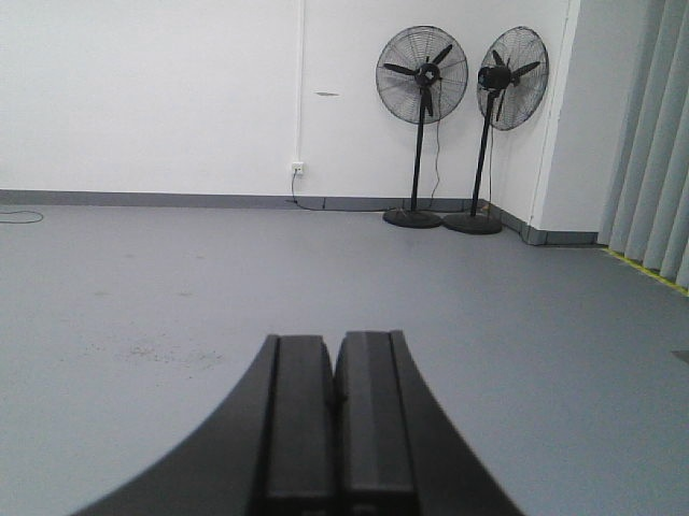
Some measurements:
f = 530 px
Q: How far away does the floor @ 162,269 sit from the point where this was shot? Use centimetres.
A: approximately 250.5 centimetres
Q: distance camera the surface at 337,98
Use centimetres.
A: approximately 332.4 centimetres
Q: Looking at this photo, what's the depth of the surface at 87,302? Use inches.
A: approximately 84.9 inches
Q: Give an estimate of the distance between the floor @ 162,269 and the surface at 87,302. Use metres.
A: approximately 0.411 metres
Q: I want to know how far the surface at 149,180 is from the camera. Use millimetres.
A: approximately 3371 millimetres
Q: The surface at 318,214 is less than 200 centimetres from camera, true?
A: nope
